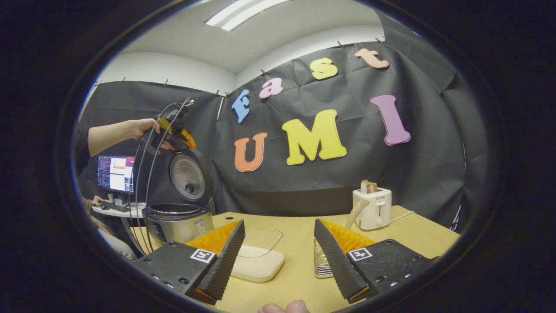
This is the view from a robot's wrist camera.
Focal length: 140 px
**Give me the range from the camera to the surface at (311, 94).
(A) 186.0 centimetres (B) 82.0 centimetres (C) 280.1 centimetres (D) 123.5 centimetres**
B

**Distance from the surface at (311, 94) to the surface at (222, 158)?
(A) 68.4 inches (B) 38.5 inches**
B

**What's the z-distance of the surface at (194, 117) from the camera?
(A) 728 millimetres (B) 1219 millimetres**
B

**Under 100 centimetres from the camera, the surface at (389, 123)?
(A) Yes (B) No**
A

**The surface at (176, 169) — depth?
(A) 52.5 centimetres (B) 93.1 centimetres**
A

